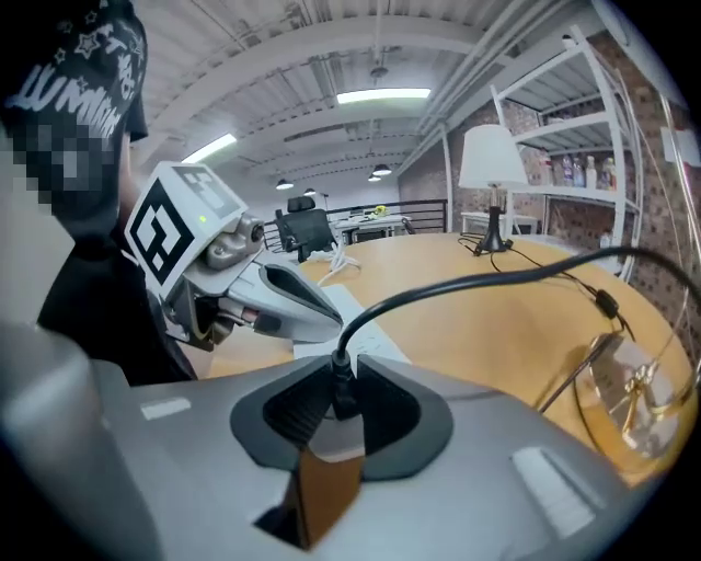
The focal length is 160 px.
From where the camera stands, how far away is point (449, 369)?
0.124 m

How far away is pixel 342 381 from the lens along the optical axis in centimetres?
9.7

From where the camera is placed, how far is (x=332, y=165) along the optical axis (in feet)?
15.008

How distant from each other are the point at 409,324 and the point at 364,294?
0.346ft

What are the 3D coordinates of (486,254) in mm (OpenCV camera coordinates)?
(385, -59, 381)

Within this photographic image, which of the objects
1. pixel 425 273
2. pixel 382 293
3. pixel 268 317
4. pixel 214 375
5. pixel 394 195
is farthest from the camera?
pixel 394 195

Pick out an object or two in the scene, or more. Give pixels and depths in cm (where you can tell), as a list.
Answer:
- cord [472, 282]
- black plug [343, 392]: 9.5 cm

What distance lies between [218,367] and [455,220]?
3762 mm

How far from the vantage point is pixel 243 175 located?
12.892 feet

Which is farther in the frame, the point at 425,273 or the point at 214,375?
the point at 425,273

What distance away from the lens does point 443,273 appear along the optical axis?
1.030 feet

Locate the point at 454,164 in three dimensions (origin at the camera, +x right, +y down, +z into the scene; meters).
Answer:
(1.974, -2.095, 2.454)

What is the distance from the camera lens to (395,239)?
2.265 feet

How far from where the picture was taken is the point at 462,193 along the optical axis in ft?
8.019

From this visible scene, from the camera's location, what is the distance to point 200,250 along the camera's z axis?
7.4 centimetres

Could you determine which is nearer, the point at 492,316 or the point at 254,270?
the point at 254,270

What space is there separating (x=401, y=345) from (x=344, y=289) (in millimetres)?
128

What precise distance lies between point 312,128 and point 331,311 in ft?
12.089
